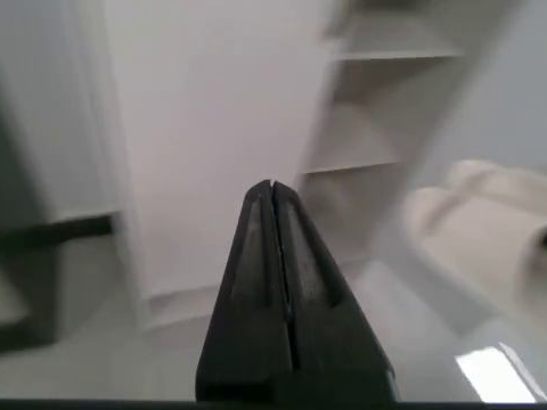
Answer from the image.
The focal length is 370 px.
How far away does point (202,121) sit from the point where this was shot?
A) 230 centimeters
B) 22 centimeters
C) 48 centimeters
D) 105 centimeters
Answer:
C)
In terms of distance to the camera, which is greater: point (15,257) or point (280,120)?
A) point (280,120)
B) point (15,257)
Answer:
B)
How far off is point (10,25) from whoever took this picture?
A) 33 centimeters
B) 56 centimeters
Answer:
B)
